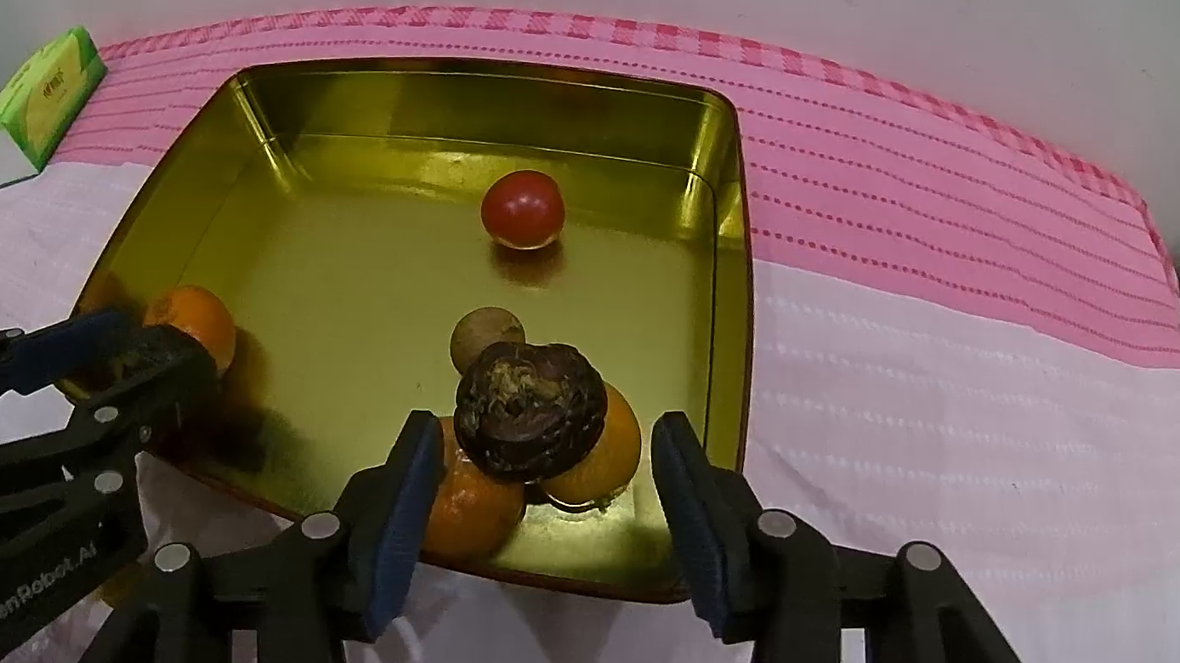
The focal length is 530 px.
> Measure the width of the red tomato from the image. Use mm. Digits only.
31
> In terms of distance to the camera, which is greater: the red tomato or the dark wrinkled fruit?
red tomato
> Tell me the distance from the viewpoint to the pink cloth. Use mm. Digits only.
205
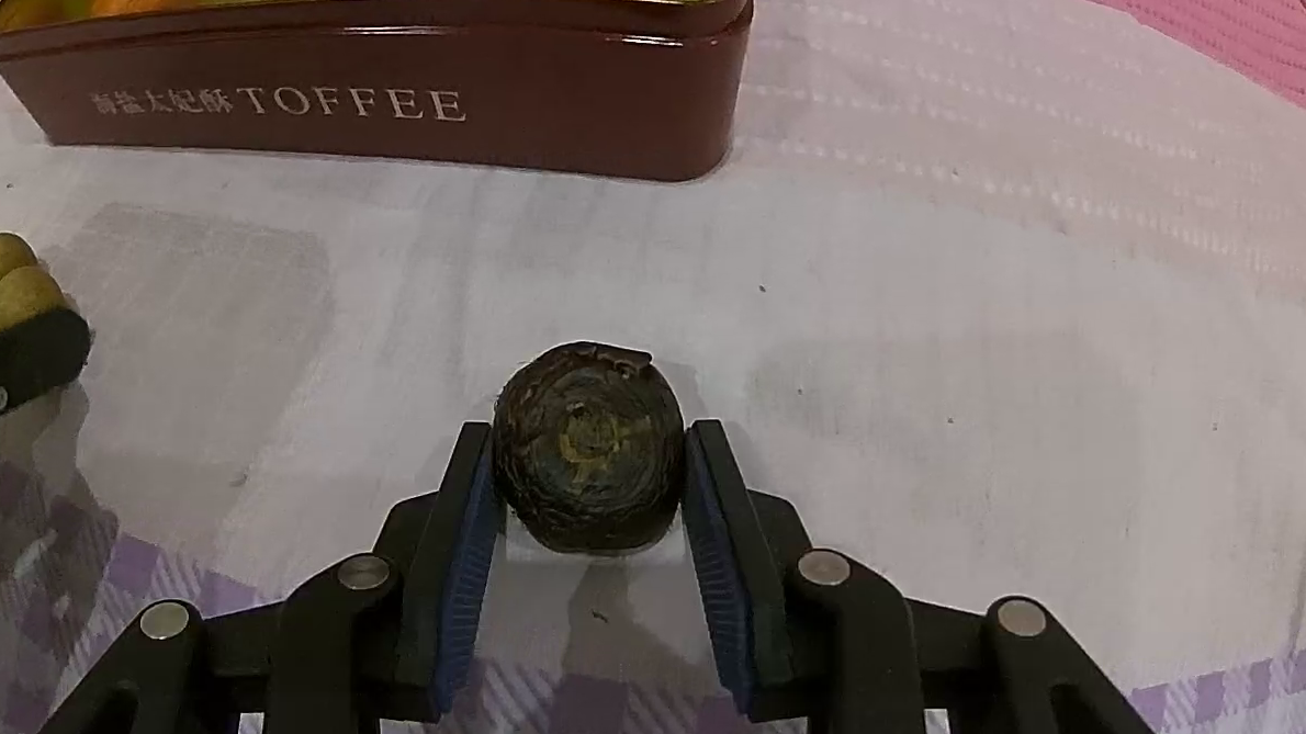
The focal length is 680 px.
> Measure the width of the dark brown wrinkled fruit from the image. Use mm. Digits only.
32
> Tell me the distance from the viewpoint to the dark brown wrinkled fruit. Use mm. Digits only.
108
